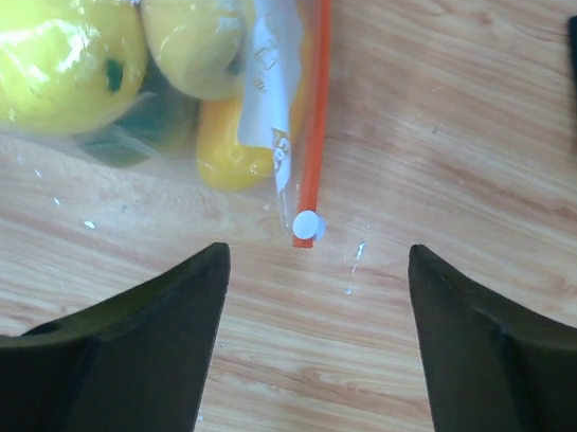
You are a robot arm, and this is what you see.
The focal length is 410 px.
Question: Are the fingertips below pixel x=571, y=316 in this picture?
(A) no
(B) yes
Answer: A

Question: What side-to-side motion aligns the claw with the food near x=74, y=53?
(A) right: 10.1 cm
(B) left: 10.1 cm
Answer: B

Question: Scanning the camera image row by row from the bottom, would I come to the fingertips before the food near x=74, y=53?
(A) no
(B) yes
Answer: B

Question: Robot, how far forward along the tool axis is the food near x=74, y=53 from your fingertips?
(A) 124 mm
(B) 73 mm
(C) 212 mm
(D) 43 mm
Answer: B

